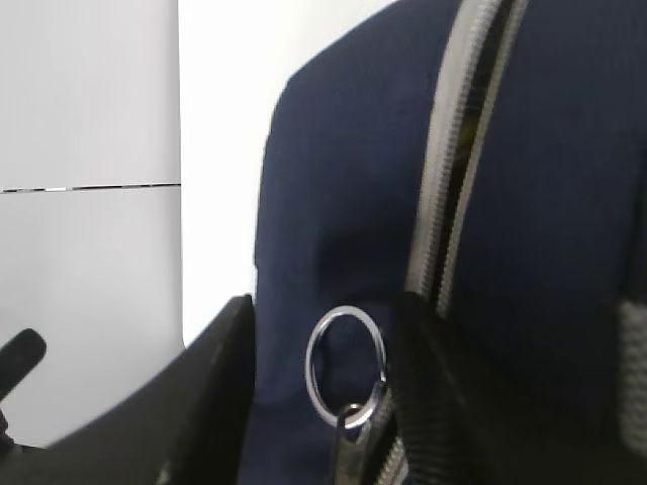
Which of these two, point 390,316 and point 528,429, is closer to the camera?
point 528,429

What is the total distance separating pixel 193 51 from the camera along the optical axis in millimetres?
689

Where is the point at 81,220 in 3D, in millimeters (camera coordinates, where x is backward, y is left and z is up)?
(-725, 355, 5)

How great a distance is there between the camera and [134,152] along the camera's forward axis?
749 millimetres

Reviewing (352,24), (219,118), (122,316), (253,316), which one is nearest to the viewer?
(253,316)

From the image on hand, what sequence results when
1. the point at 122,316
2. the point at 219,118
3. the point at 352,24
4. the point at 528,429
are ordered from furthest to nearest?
the point at 122,316
the point at 219,118
the point at 352,24
the point at 528,429

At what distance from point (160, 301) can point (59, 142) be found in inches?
11.46

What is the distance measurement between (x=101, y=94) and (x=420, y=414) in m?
0.728

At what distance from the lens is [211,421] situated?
79 millimetres

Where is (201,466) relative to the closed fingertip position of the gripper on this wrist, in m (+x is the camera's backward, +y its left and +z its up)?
(0.049, 0.017, -0.009)

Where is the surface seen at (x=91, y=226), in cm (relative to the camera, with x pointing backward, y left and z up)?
(-73.5, 34.5, -0.4)

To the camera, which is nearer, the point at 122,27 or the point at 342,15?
the point at 342,15

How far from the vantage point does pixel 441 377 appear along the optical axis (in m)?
0.082

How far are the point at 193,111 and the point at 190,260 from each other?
0.222 metres

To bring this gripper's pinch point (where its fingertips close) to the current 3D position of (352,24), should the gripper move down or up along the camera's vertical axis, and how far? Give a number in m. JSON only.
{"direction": "up", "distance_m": 0.191}

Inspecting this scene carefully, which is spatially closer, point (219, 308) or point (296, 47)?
point (296, 47)

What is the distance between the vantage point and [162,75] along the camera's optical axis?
745 millimetres

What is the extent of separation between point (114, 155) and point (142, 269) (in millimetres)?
185

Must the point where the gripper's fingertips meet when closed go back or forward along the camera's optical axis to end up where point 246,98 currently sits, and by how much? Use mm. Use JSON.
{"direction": "forward", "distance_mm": 453}

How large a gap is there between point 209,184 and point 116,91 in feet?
0.650

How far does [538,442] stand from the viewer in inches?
2.50

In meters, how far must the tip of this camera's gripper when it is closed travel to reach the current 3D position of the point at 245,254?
0.494

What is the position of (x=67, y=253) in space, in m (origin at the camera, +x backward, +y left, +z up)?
(-0.722, 0.374, -0.042)

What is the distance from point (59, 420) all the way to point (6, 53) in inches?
21.07

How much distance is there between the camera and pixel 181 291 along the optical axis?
84.2cm

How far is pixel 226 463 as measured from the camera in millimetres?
91

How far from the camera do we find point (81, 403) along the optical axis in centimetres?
78.0
